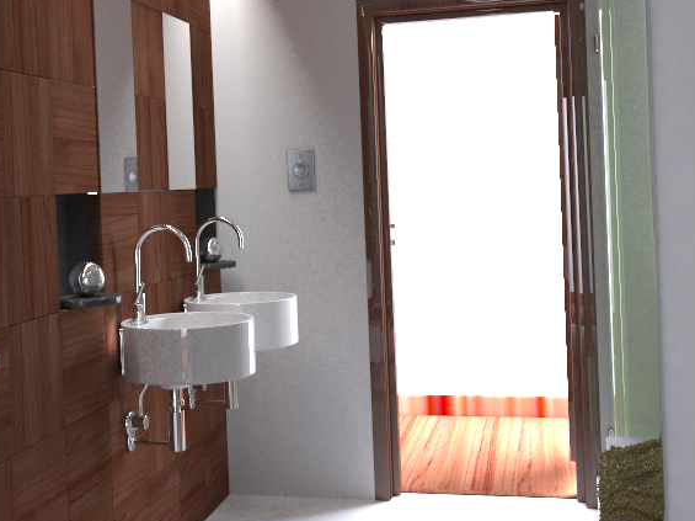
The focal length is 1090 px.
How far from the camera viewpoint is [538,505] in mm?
1832

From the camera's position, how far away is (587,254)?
5.87 feet

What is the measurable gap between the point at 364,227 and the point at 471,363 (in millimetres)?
284

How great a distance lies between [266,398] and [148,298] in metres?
0.27

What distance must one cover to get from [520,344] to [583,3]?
21.8 inches

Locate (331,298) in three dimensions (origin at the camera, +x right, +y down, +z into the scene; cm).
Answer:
(-3, 6, 186)

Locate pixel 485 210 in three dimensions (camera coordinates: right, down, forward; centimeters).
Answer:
(22, -8, 181)

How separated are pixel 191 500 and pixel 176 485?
4 centimetres

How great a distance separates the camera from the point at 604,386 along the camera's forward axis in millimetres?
1799

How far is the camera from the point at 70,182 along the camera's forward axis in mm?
1924

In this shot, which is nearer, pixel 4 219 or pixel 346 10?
pixel 346 10

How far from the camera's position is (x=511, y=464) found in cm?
183

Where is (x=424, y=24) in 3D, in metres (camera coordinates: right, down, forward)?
(0.13, -0.39, 1.80)

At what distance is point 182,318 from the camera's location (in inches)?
75.1

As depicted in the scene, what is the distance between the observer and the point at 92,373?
1.94m

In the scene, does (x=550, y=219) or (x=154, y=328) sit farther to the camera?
(x=154, y=328)

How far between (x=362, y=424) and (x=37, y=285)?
0.63m

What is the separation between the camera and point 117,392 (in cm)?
194

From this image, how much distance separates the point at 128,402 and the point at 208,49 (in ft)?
2.10

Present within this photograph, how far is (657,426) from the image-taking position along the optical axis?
70.5 inches
